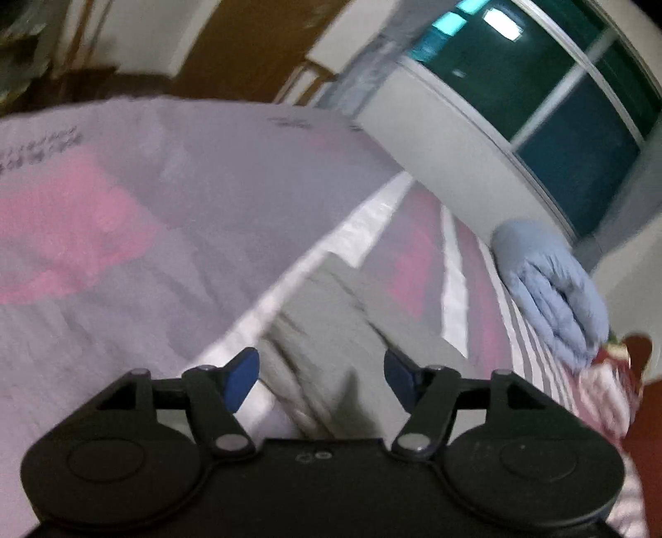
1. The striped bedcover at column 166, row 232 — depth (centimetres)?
22 centimetres.
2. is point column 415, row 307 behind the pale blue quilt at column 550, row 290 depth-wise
No.
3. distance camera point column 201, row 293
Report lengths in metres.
0.21 metres.
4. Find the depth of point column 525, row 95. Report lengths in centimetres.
126 centimetres.
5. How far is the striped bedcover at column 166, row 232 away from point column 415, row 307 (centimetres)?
32 centimetres.
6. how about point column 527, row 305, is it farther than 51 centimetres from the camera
Yes.
